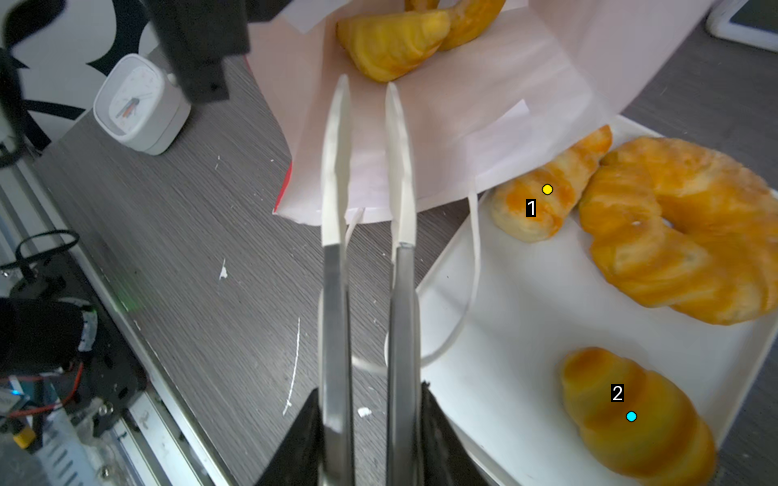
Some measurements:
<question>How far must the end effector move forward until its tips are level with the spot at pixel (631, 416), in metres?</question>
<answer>0.044 m</answer>
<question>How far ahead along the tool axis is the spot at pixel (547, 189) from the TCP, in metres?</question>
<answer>0.143 m</answer>
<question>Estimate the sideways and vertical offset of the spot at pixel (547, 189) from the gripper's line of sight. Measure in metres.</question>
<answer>right by 0.139 m, then up by 0.030 m</answer>
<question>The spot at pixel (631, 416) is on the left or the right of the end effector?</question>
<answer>right</answer>
